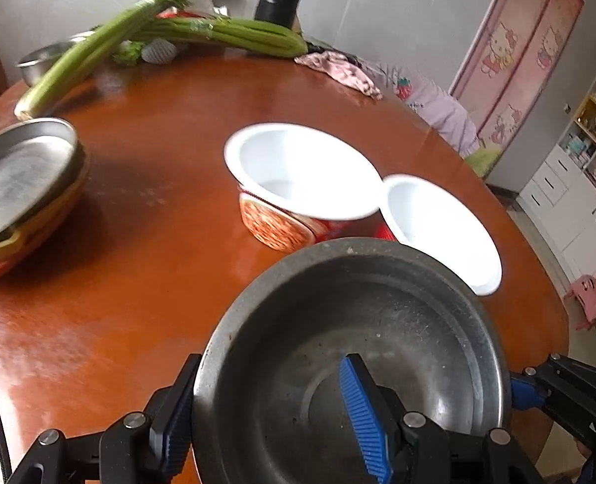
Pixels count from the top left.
- Compared with the spot at (169,179), is the spot at (204,359) closer to the camera? Reply YES or NO.
- YES.
- Which is closer to where the photo was taken from, the spot at (234,384) or the spot at (102,103)? Answer in a sentence.
- The spot at (234,384) is nearer.
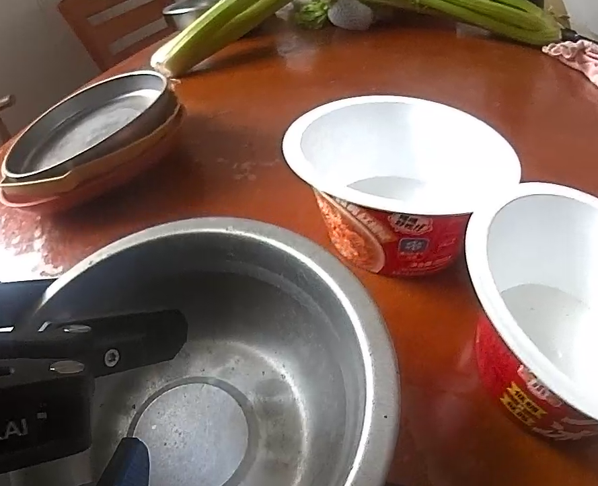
- Compared with the spot at (508,158), is the spot at (328,82) closer to the camera? Reply YES or NO.
- NO.
- Which is closer to where the photo was taken from, the spot at (466,399) or the spot at (480,107)? Answer in a sentence.
- The spot at (466,399) is nearer.
